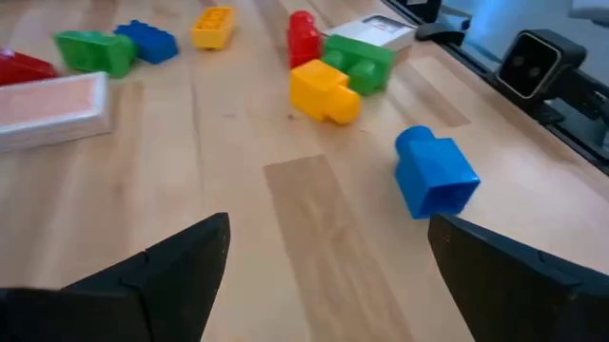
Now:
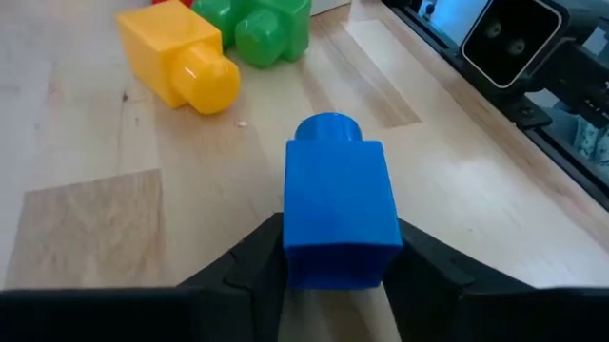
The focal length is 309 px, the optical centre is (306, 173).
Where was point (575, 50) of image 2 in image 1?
[573, 72]
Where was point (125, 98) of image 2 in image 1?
[290, 117]
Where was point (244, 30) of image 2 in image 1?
[352, 73]
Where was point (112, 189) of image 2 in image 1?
[304, 164]
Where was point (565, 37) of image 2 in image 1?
[565, 64]
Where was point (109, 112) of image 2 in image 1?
[285, 125]
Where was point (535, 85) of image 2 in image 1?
[549, 95]
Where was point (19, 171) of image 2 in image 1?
[254, 157]
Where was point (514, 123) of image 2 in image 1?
[538, 121]
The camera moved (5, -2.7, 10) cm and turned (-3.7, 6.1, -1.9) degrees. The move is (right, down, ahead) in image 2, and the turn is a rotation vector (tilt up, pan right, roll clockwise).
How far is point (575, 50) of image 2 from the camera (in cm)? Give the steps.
Match in image 1: (573, 72)
Lens distortion: small
With the camera's turn undone = (573, 72) rotated by (3.7, -6.1, 1.9) degrees = (528, 67)
Disparity in x = 528 - 575 = -47 px
Pixels from centre = 528 - 306 = 222 px
Depth = (focal length · move right - pixels from centre · move ahead) / disparity = (309 · 5 - 222 · 10) / (-47) = (1545 - 2220) / (-47) = -675 / (-47) = 14.4 cm
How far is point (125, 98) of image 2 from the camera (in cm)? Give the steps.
Match in image 1: (290, 117)
Lens distortion: small
With the camera's turn undone = (290, 117) rotated by (3.7, -6.1, 1.9) degrees = (258, 94)
Disparity in x = 258 - 125 = 133 px
Pixels from centre = 258 - 306 = -48 px
Depth = (focal length · move right - pixels from centre · move ahead) / disparity = (309 · 5 - (-48) · 10) / 133 = (1545 - (-480)) / 133 = 2025 / 133 = 15.2 cm
